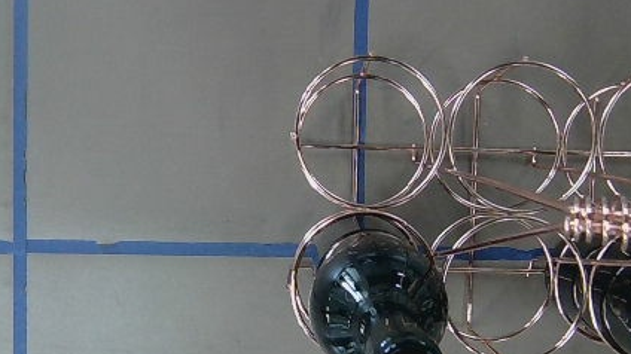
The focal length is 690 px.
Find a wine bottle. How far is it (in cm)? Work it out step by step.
Position in the image: (377, 301)
Edge pixels: (310, 313), (446, 320)
Size in pixels = √((446 - 310)² + (320 - 313)²) = 136 px
Actual size ≈ 6.9 cm
Distance = focal length × actual size / size in pixels = 690 × 6.9 / 136 = 35.0 cm
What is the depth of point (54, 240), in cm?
50.2
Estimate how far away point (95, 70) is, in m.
0.496
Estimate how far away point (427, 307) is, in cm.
34.3
